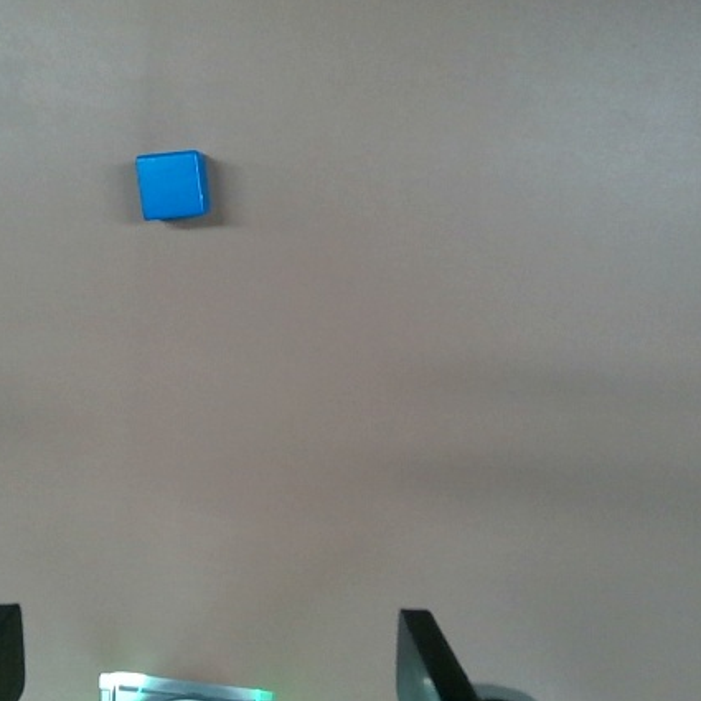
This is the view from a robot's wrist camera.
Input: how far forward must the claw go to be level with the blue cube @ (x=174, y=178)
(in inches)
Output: 14.2 inches
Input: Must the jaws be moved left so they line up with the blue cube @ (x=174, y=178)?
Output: Yes
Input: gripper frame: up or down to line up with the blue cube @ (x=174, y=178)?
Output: Up
